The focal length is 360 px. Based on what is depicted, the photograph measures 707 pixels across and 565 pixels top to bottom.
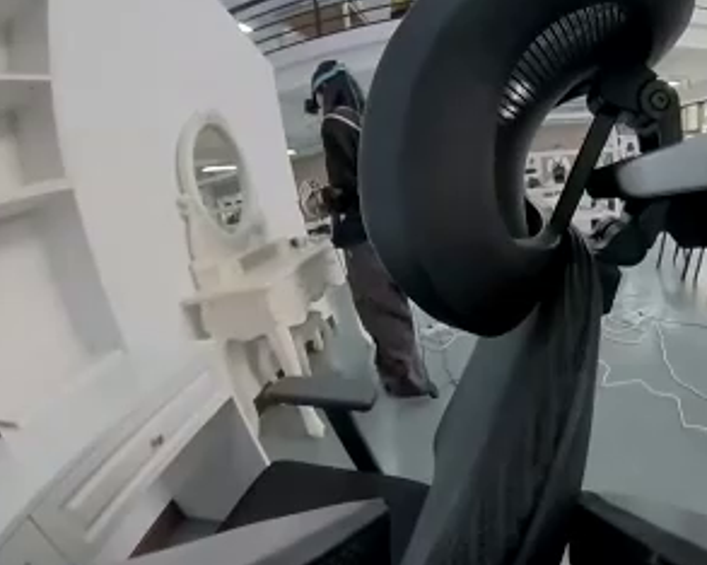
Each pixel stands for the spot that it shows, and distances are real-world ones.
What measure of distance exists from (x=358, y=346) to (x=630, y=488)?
1.92 metres

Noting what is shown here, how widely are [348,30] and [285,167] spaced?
2.41 meters

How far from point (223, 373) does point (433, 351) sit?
57.60 inches

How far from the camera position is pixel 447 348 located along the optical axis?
2.18 metres

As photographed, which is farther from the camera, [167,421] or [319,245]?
[319,245]

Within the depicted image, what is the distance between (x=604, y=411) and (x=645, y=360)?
0.49m

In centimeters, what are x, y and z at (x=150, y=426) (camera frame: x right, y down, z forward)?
(-44.5, 28.7, 75.2)

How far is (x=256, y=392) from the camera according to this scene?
6.720ft

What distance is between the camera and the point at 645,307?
1903 millimetres

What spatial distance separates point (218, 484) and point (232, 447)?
0.811 ft

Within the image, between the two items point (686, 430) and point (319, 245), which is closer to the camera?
point (686, 430)

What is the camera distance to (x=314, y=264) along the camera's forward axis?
1996 mm

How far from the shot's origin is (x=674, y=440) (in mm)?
921

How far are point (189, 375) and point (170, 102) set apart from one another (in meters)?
1.38

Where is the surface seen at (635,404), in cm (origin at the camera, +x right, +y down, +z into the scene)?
(117.6, 52.5, 117.7)

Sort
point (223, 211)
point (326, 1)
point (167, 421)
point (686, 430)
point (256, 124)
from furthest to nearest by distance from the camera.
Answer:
point (326, 1) → point (256, 124) → point (223, 211) → point (686, 430) → point (167, 421)

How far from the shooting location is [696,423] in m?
0.93

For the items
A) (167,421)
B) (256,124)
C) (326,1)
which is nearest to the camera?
(167,421)

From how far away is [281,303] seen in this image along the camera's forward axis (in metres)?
1.63

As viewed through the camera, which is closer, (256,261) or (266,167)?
(256,261)

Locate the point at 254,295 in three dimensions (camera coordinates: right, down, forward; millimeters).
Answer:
(-406, 51, 1560)

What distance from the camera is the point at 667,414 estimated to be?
41.31 inches

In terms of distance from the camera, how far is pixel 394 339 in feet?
5.76
